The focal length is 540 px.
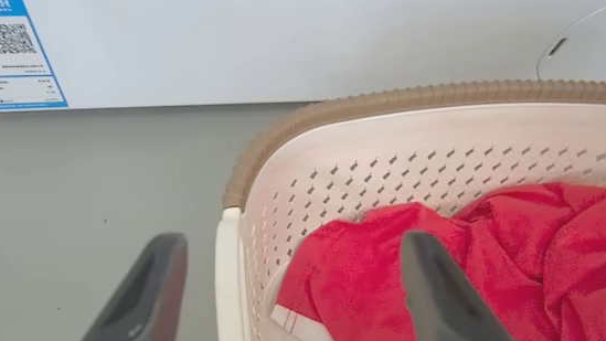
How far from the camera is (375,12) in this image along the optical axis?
1.199 ft

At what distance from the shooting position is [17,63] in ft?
1.219

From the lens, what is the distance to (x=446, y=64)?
1.382 feet

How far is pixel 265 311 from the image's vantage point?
1.201 ft

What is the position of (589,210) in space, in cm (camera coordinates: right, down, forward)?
(17.7, 2.5, 33.2)

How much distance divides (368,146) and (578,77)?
0.245 meters

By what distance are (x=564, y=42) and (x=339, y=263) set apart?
0.784 feet

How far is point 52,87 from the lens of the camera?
15.64 inches

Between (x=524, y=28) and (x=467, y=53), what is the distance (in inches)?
1.68

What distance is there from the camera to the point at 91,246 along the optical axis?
0.389 meters

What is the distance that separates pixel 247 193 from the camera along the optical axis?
0.272m

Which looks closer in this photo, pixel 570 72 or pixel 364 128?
pixel 364 128

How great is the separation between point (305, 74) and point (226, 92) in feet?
0.203

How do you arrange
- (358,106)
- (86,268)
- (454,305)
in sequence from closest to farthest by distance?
(454,305) < (358,106) < (86,268)

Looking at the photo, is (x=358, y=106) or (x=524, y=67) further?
(x=524, y=67)

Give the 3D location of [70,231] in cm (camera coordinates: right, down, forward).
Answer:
(-16.9, 4.4, 39.3)

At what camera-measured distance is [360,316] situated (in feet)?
1.160

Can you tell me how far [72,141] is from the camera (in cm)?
42.9

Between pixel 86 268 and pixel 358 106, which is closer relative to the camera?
pixel 358 106

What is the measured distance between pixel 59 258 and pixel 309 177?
0.640 feet

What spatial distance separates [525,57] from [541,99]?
0.125 m

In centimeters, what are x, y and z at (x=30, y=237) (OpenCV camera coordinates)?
(-19.6, 4.9, 38.7)

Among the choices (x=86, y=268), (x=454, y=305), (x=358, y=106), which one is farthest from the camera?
(x=86, y=268)
